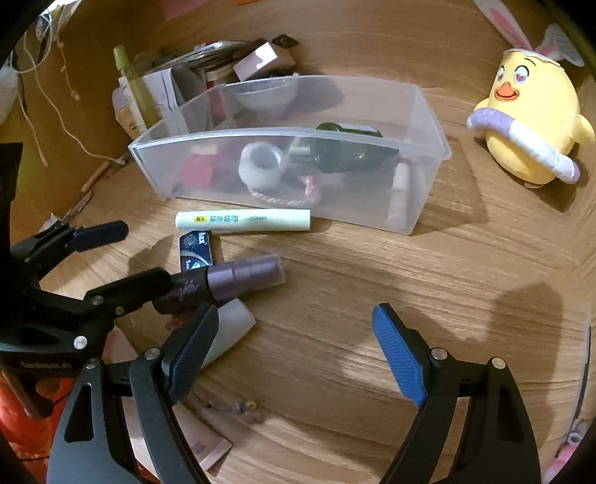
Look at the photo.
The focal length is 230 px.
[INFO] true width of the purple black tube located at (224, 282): 2.3 centimetres
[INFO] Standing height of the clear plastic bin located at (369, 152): 7.5 centimetres
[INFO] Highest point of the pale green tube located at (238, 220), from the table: 2.2 centimetres
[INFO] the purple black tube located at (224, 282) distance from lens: 12.8 centimetres
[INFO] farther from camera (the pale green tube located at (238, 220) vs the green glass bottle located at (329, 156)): the pale green tube
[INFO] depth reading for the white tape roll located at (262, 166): 14.7 centimetres
